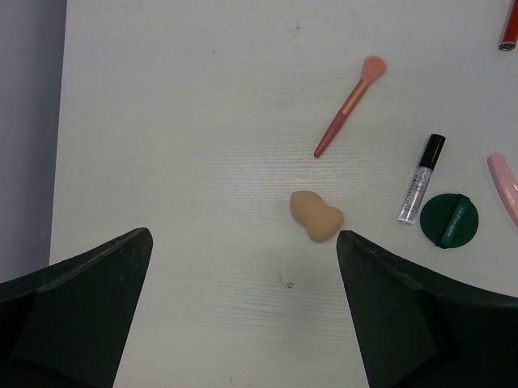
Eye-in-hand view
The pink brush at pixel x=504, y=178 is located 280 mm from the end effector's fingertips.
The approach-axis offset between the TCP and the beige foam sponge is 90 mm.
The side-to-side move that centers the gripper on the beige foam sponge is 65 mm to the right.
